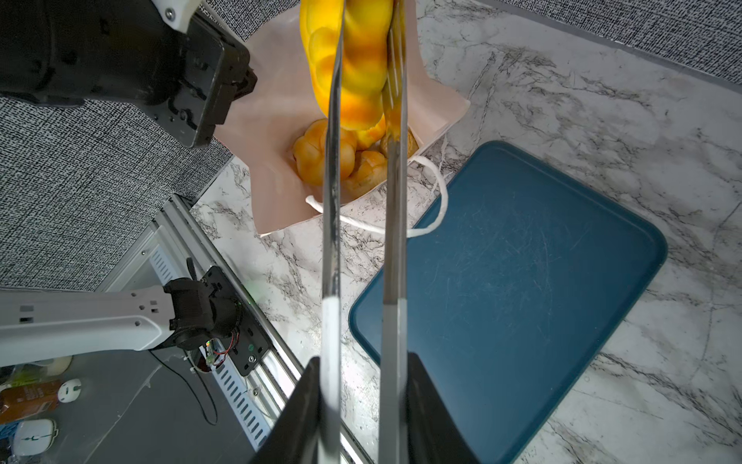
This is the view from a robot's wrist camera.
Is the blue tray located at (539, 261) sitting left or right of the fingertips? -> right
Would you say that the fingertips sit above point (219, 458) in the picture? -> yes
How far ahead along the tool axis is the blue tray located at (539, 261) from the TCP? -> 25.0 centimeters
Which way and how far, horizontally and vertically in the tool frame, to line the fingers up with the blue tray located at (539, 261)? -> 25.3 centimeters right and 12.1 centimeters down
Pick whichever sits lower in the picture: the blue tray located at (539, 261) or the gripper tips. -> the gripper tips
